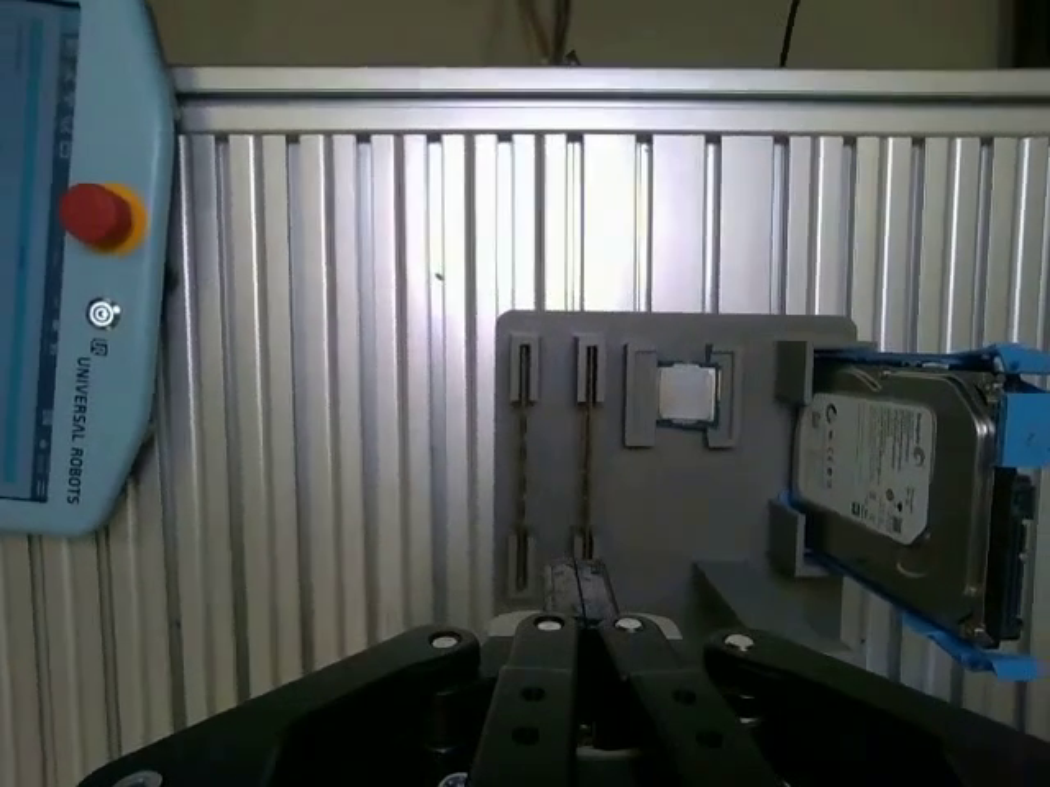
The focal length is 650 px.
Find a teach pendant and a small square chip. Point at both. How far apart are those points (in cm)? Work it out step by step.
Teach pendant: pixel (74, 277), depth ≈ 33.4 cm
Small square chip: pixel (684, 391), depth ≈ 36.1 cm
Offset in the image plane ≈ 32.9 cm
Depth offset = 36.1 - 33.4 = 2.7 cm
Distance = √(offset in the image plane² + depth offset²) = √(32.9² + 2.7²) = 33.0 cm
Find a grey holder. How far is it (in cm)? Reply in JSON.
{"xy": [658, 527], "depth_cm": 37.5}
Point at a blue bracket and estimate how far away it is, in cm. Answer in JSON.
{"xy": [1026, 430], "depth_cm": 22.1}
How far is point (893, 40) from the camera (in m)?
0.398
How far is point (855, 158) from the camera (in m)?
0.368
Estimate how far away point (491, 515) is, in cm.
38.2
